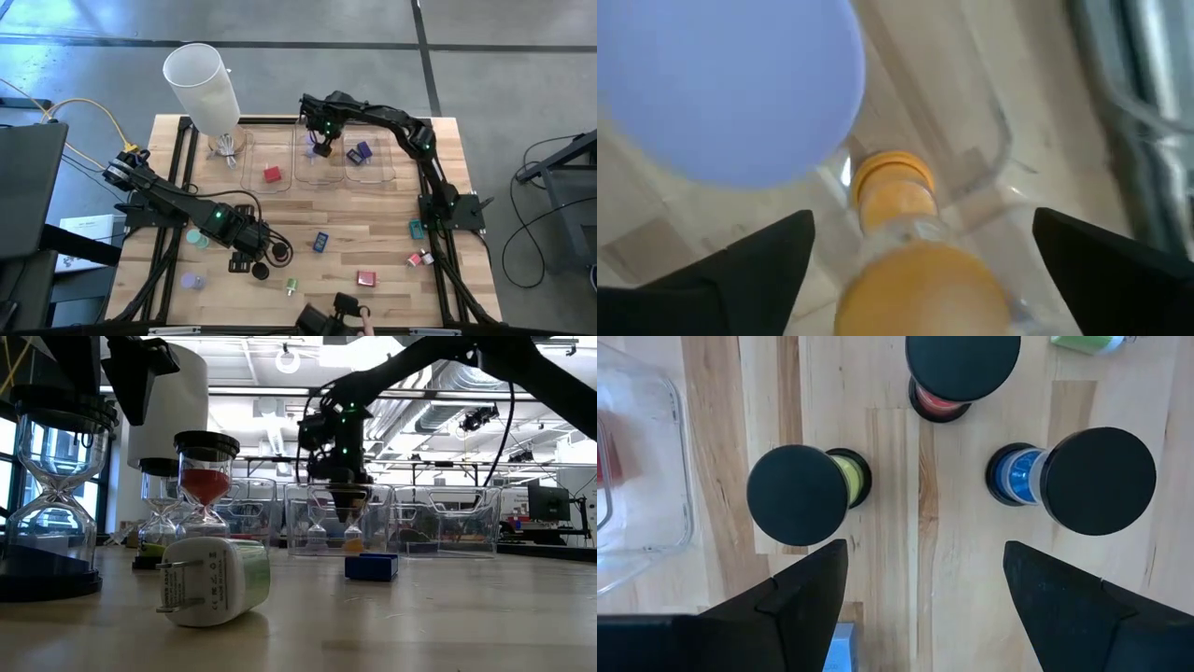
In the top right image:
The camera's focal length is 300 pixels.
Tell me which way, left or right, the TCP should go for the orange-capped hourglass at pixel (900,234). left
